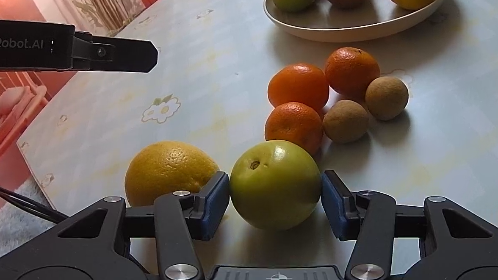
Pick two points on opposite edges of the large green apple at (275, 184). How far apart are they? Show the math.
Physical size ≈ 3.9 cm
Edge pixels: (275, 140), (275, 230)
Size in pixels = 230 - 140 = 90 px
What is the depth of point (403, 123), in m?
0.191
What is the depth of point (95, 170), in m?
0.258
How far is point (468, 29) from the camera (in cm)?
23.1
